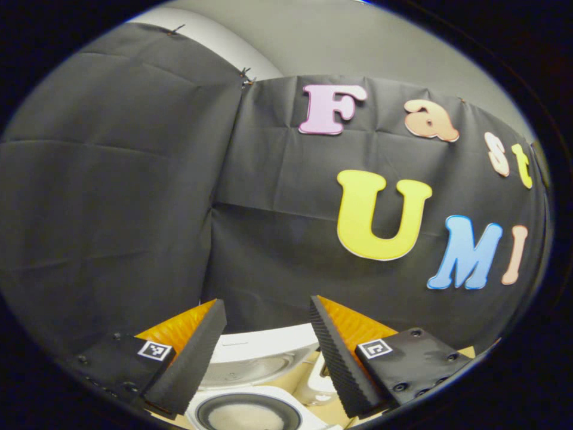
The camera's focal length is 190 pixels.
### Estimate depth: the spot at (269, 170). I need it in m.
0.757 m

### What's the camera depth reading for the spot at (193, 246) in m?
0.711 m

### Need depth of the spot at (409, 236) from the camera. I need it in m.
0.582 m

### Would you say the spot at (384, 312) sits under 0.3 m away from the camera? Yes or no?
no

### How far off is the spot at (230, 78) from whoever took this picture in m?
0.731 m

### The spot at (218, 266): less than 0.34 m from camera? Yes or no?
no

